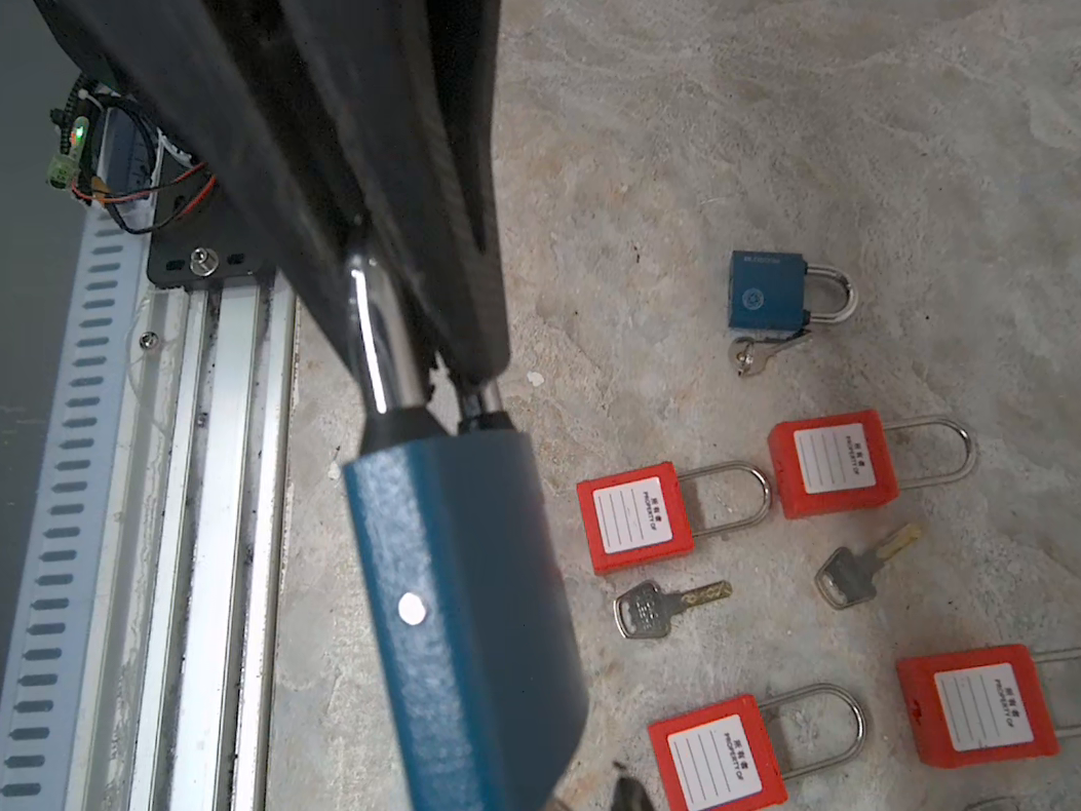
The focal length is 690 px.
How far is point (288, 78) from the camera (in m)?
0.074
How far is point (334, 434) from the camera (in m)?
0.358
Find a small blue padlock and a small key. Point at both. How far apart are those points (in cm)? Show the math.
Small blue padlock: pixel (766, 276), depth ≈ 34.3 cm
Small key: pixel (643, 606), depth ≈ 31.3 cm
Gap across the image ≈ 15.9 cm
Depth gap = 34.3 − 31.3 = 3.0 cm
Total distance = √(gap across the image² + depth gap²) = √(15.9² + 3.0²) = 16.2 cm
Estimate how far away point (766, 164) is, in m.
0.378
